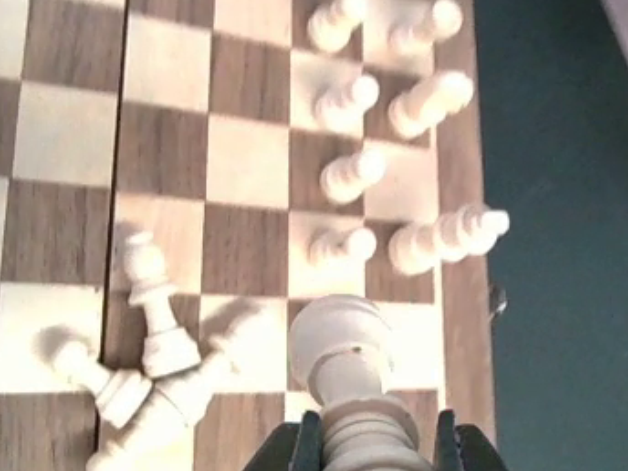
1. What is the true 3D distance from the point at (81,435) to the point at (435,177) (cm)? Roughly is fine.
15 centimeters
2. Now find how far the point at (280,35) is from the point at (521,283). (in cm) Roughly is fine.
15 centimeters
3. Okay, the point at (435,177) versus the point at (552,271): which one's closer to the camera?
the point at (435,177)
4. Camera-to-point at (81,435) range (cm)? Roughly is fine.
21 centimeters
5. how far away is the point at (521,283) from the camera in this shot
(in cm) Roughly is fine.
32 centimeters
